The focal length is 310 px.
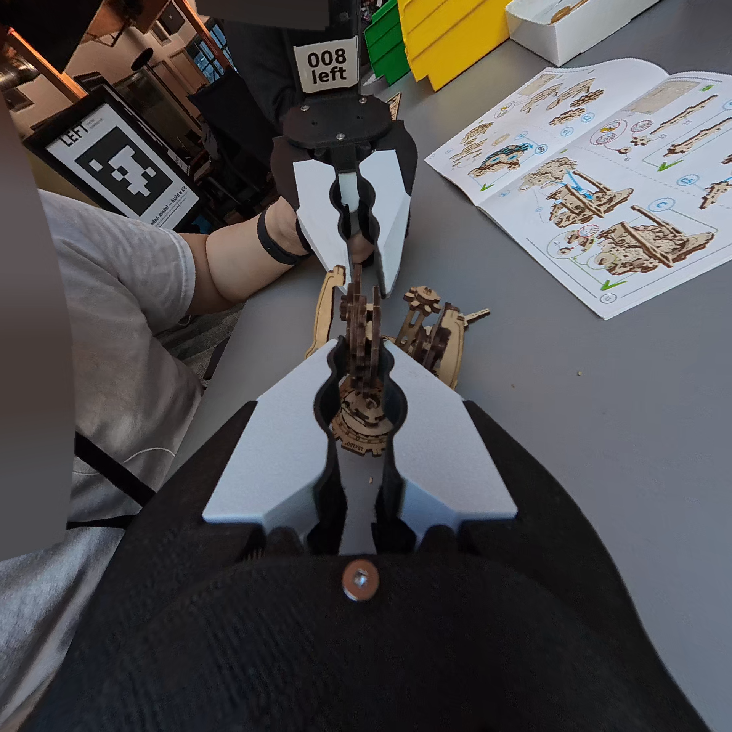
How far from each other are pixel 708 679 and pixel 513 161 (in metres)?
0.300

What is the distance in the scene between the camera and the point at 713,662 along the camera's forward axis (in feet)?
0.271

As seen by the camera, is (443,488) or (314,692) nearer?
(314,692)

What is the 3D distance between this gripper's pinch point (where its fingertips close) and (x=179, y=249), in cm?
35.6

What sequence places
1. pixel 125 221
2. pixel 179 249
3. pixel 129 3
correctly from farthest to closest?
1. pixel 129 3
2. pixel 179 249
3. pixel 125 221

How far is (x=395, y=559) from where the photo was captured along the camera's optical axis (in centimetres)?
5.3

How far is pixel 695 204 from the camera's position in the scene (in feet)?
0.500

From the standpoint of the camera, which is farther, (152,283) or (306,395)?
(152,283)

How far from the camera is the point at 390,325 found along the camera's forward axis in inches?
9.07

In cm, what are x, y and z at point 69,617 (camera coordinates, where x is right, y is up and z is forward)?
(-22.6, -19.2, 23.4)

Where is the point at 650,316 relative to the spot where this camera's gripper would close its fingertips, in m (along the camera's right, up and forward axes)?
(0.129, 0.009, -0.016)

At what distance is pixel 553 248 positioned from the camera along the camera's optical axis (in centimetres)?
18.5

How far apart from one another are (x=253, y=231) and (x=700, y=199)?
37.1cm

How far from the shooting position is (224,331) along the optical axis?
237.3 cm

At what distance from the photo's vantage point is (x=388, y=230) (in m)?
0.168

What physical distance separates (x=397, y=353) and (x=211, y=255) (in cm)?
38.7

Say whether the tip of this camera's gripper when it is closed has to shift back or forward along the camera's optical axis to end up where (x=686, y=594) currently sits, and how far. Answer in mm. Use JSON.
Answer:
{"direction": "back", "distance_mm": 62}

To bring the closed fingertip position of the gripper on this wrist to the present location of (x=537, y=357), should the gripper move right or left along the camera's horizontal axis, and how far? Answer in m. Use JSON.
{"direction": "right", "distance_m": 0.088}

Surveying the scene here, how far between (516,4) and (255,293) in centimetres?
48.8

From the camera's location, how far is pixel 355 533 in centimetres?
15.8

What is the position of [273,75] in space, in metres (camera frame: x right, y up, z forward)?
(-0.268, 0.843, 0.891)

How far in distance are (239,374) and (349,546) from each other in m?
0.222

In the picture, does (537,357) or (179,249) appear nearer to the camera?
(537,357)

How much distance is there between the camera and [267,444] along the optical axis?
8.0cm

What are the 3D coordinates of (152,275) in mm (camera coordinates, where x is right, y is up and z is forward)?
(-252, 107, 363)

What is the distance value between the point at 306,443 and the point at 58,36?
654.4 centimetres

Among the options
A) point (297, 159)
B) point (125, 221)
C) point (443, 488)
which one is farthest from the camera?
point (125, 221)
